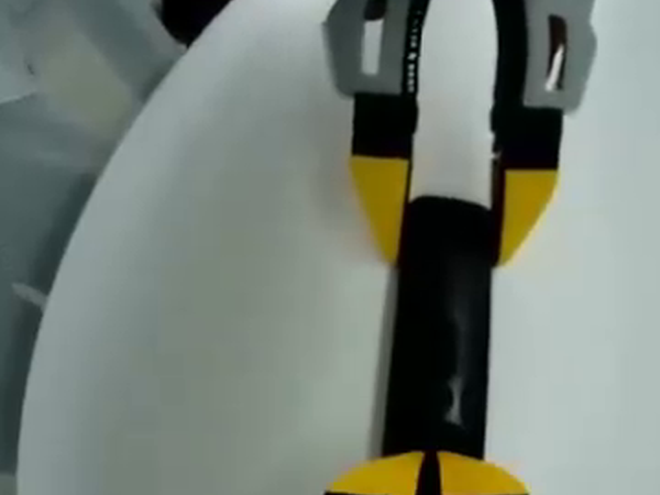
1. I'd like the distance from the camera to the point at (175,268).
7.0 in
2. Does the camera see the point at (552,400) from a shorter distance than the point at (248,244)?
yes
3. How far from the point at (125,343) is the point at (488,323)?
6.4 in
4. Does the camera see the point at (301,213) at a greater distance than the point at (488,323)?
yes
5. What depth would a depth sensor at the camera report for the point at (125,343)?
6.5 in
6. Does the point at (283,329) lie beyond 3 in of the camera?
yes
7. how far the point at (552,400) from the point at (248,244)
5.9 in
